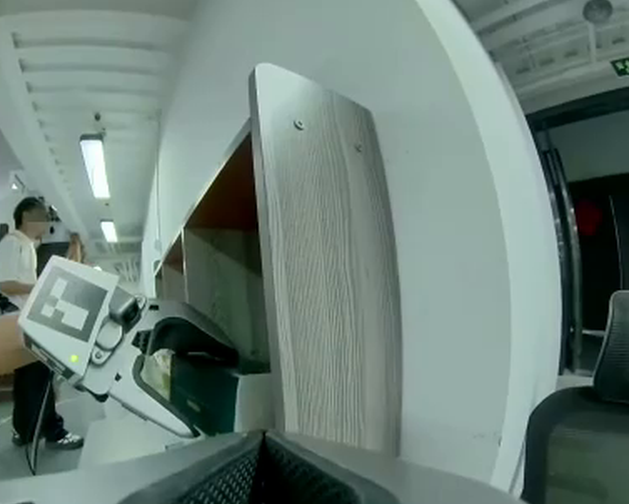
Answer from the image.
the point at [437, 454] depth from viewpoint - 6.9 inches
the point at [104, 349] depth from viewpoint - 6.2 inches
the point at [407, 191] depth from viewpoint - 9.2 inches
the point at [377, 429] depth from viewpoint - 7.3 inches
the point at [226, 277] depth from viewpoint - 15.1 inches
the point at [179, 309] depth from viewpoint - 9.3 inches
